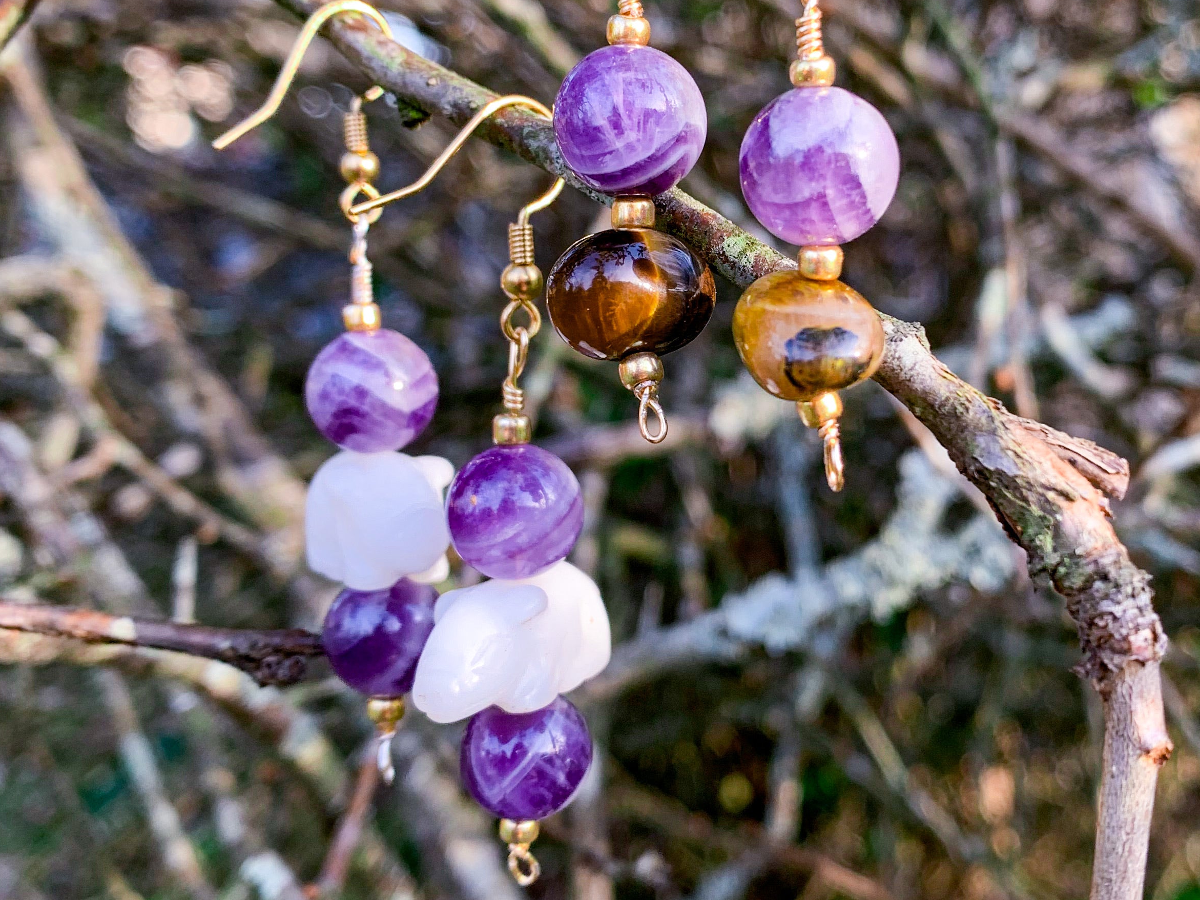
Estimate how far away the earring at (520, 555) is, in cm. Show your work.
Endpoints: (561, 178), (463, 779)
Physical span ≈ 4.3 cm
Span in the image = √((561 − 463)² + (779 − 178)²) = 609 px
Focal length ≈ 1450 px
Depth = focal length × physical span ÷ span in the image = 1450 × 4.3 ÷ 609 = 10.2 cm
